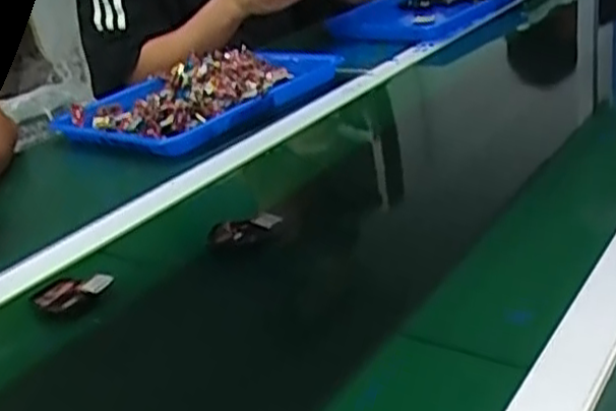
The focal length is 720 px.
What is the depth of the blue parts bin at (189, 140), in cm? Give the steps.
Endpoints: (50, 128), (343, 57)
Actual size ≈ 39.6 cm
Apparent size = sqrt((343 - 50)^2 + (128 - 57)^2) = 301 px
Depth = focal length * actual size / apparent size = 720 * 39.6 / 301 = 94.7 cm
